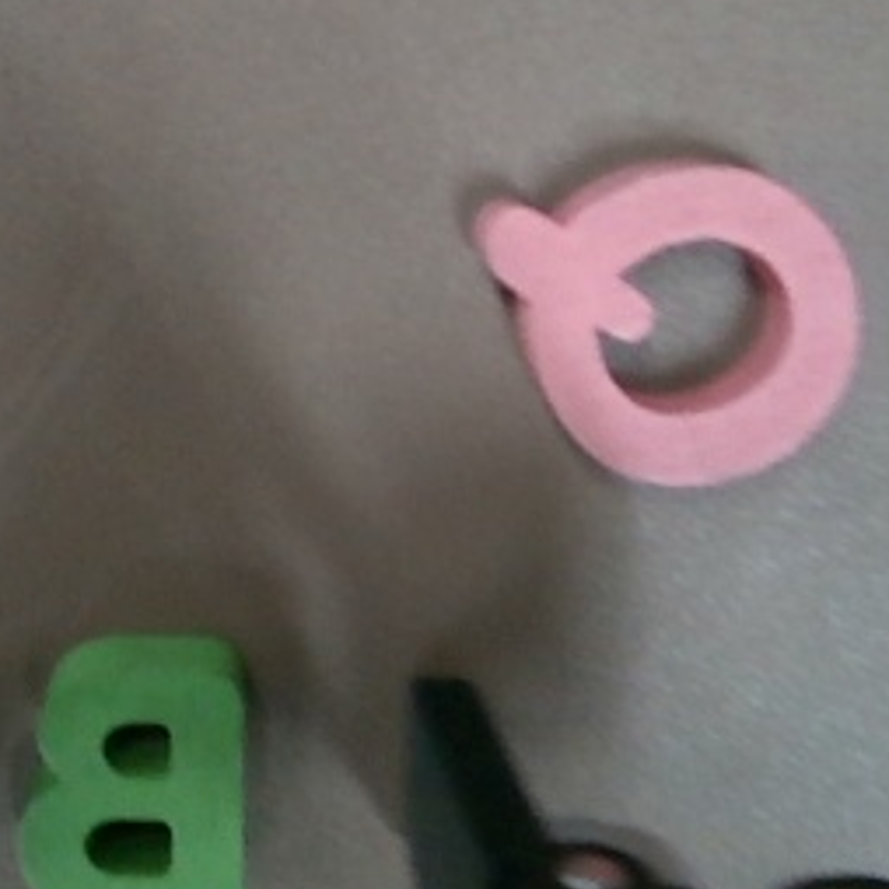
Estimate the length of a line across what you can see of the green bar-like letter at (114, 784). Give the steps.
Physical span: about 2.1 cm
Endpoints: (43, 784), (243, 784)
Span in the image = 243 - 43 = 200 px
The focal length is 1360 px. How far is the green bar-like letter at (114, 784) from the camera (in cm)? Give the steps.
Depth = focal length * physical span / span in the image = 1360 * 2.1 / 200 = 14.3 cm
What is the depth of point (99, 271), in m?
0.141
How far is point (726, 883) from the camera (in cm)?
15.1
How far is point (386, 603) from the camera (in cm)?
14.6
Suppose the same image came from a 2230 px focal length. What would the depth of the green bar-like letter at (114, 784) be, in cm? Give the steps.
Depth = focal length * physical span / span in the image = 2230 * 2.1 / 200 = 23.4 cm
